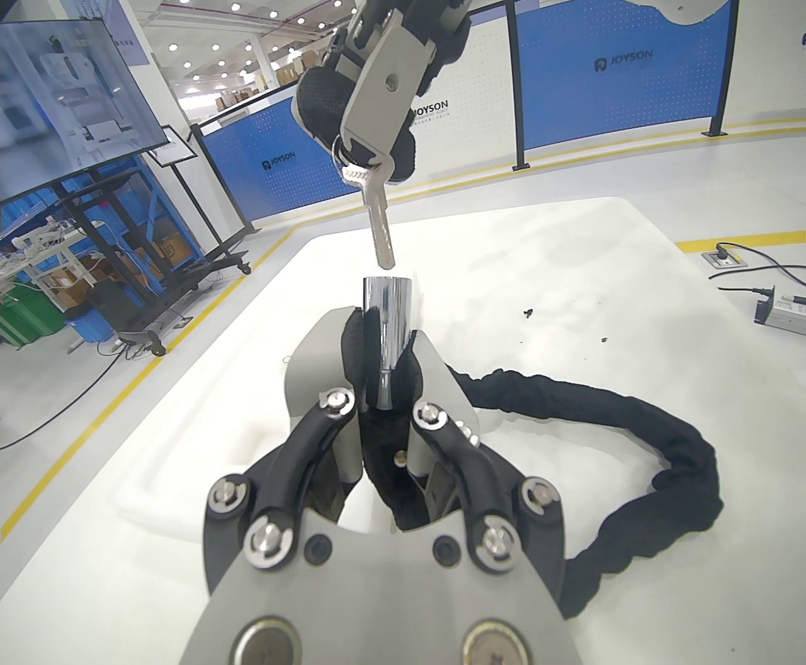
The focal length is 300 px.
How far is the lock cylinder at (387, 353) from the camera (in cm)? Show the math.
Actual span: about 5.1 cm
Edges: (387, 276), (387, 405)
Span in pixels = 405 - 276 = 129 px
Depth = focal length * actual span / span in pixels = 300 * 5.1 / 129 = 11.9 cm
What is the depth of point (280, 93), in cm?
251.6
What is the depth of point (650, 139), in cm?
213.3
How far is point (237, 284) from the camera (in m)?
2.331
